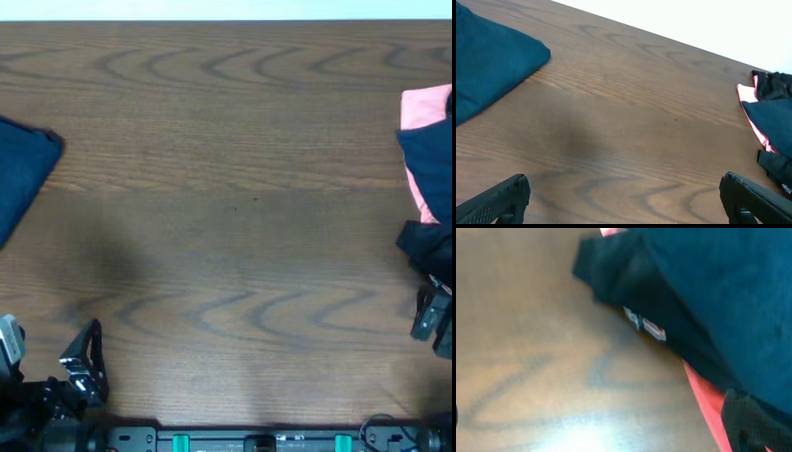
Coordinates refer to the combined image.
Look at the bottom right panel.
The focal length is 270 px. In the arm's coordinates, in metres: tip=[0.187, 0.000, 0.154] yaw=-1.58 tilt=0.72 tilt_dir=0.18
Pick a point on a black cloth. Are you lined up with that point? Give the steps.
Black cloth: at (640, 288)
Where the gripper would land if lowered straight down: (617, 397)
Gap right in the picture ≈ 0.025 m
Gap up in the picture ≈ 0.095 m
Picture right, in the arm's axes = (cos(yaw), sin(yaw)) = (cos(-1.58), sin(-1.58)) = (-0.009, -1.000)
Picture up, in the arm's axes = (-sin(yaw), cos(yaw)) = (1.000, -0.009)
Move = gap right * picture right + gap up * picture up = 0.025 * (-0.009, -1.000) + 0.095 * (1.000, -0.009) = (0.095, -0.026) m
New position = tip + move = (0.187, 0.000) + (0.095, -0.026) = (0.282, -0.026) m
Length of the move = sqrt(0.095^2 + (-0.026)^2) = 0.098 m
Lined up (within 0.02 m)? 0.098 >= 0.02, so no
